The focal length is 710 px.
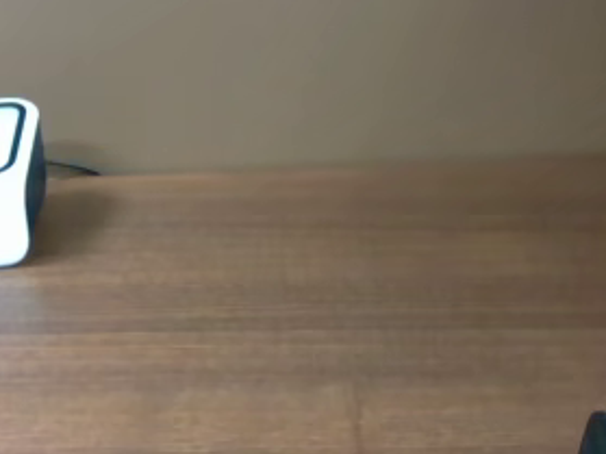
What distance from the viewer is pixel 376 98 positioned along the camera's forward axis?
0.61 meters

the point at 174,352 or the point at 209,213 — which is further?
the point at 209,213

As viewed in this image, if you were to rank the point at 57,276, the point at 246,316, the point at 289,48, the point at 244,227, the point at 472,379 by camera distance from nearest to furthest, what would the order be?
the point at 472,379
the point at 246,316
the point at 57,276
the point at 244,227
the point at 289,48

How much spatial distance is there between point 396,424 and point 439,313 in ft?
0.33

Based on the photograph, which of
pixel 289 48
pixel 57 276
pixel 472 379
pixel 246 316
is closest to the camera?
pixel 472 379

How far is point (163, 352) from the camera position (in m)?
0.40

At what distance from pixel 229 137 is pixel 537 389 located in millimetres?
342

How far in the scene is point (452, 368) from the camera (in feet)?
1.30

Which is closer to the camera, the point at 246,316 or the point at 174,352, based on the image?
the point at 174,352

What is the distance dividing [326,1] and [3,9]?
0.868 feet

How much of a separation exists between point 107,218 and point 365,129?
23.8cm

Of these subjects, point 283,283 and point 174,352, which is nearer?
point 174,352

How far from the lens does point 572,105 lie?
635 mm

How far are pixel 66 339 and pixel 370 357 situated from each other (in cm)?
17.8

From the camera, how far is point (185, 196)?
57.9cm

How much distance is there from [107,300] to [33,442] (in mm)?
121

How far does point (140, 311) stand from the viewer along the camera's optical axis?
17.29 inches

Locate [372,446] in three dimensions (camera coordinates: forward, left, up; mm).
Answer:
(346, -32, -104)

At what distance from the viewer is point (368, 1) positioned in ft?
1.88

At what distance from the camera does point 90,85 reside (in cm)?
58.3

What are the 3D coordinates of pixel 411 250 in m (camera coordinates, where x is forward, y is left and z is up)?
(0.507, -0.075, -0.016)

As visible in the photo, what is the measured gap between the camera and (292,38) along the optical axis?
58.2 cm

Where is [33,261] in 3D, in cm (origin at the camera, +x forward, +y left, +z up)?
(49.0, 19.3, -2.5)
